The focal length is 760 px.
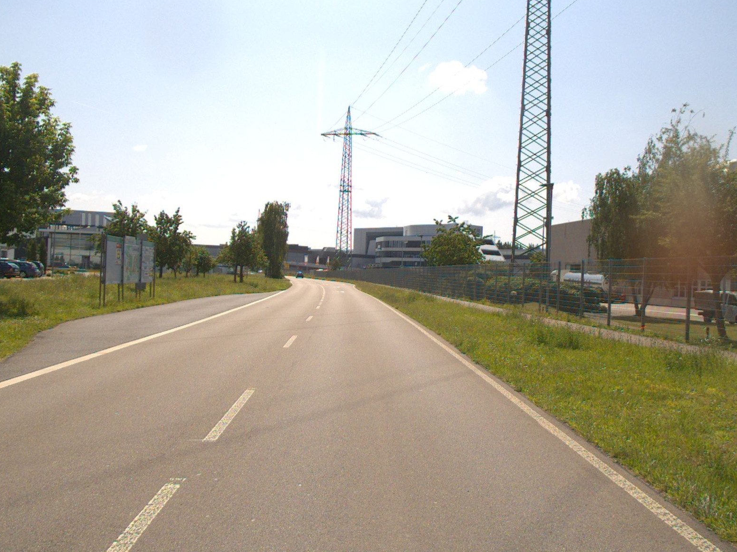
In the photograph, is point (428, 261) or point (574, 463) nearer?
point (574, 463)

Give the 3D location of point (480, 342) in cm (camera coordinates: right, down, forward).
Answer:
(235, 134, 1602)

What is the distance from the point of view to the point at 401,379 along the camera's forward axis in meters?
11.1

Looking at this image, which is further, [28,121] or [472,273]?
[472,273]

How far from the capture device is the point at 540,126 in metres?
65.6

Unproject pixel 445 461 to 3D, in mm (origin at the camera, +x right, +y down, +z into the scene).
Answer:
(640, 1470, 6354)

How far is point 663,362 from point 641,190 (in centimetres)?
3624

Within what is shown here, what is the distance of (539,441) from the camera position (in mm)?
7167

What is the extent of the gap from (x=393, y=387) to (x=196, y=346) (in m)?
6.45

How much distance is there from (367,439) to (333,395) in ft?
8.59

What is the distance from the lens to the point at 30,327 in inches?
735

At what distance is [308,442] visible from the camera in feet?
22.9

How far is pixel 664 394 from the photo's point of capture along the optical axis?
32.7 ft

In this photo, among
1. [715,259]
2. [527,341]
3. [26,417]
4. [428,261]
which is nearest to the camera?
[26,417]

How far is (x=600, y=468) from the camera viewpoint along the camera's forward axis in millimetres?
6271

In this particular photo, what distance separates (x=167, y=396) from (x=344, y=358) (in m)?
5.00

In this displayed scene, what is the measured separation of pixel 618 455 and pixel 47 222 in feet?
76.6

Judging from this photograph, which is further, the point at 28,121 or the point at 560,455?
the point at 28,121

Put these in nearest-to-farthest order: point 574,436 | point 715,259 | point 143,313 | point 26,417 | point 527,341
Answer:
point 574,436, point 26,417, point 527,341, point 715,259, point 143,313

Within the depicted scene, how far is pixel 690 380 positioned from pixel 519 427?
14.8 ft

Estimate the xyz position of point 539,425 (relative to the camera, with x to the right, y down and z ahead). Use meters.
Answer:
(1.76, 1.47, 7.88)

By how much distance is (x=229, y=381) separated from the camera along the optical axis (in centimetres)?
1071

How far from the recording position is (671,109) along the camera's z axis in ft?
151
